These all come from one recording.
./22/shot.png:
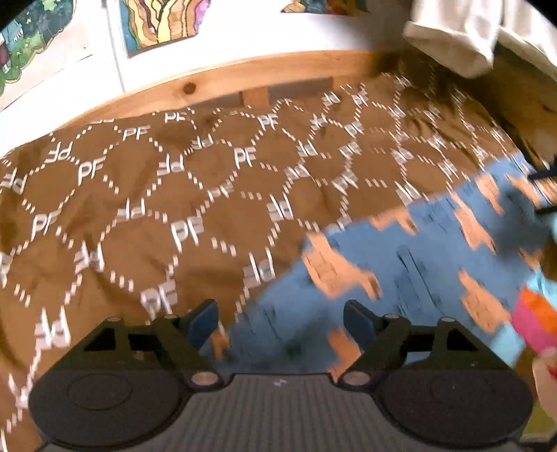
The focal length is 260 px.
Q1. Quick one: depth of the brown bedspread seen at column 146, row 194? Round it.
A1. 0.25 meters

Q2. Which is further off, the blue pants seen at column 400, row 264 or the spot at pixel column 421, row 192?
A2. the spot at pixel column 421, row 192

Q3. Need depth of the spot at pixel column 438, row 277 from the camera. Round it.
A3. 0.23 meters

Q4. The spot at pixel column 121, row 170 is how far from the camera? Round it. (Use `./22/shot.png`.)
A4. 0.23 meters

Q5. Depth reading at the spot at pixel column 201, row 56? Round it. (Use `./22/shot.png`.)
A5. 0.35 meters

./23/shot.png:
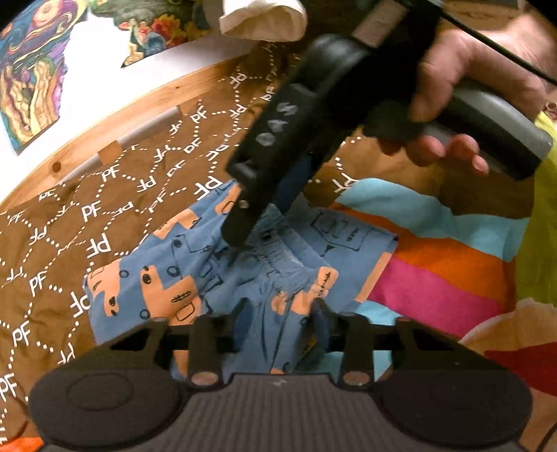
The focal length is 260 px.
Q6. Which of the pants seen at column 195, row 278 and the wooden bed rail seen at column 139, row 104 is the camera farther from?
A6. the wooden bed rail

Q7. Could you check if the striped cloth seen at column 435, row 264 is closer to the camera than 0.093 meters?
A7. no

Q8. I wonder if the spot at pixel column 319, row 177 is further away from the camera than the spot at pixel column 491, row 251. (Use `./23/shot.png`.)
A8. yes

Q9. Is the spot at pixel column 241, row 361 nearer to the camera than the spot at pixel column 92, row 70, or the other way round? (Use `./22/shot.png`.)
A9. the spot at pixel column 241, row 361

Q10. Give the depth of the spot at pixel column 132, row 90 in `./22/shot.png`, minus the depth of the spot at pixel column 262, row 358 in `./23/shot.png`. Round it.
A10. 0.15 meters

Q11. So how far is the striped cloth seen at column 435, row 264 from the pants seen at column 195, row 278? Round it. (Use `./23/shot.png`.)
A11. 0.18 meters

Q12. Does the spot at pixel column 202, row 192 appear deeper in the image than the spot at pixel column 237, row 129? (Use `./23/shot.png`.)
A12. no

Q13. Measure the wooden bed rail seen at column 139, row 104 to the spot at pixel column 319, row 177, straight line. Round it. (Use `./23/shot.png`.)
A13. 0.39 meters

